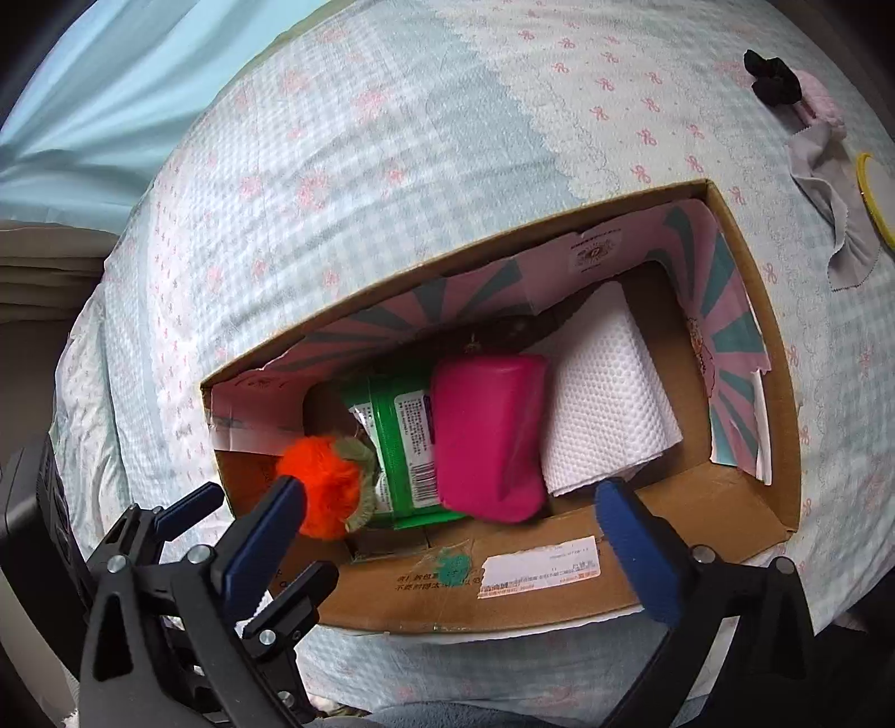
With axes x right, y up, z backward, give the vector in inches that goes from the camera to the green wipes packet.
(-1.4, -0.6, -8.4)
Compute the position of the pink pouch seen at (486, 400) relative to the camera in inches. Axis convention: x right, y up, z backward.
(0.8, -0.4, -7.3)
